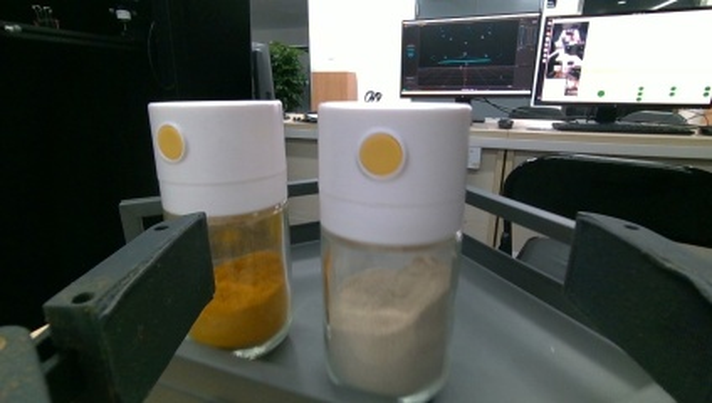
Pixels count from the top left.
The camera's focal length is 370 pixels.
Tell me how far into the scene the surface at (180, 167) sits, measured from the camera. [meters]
0.165 meters

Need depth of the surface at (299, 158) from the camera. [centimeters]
169.8 centimeters

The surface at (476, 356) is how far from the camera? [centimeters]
20.8 centimeters

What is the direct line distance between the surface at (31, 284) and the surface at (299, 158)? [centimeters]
103.7 centimeters

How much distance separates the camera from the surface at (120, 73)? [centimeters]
125.8 centimeters

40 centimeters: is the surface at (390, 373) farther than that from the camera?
no

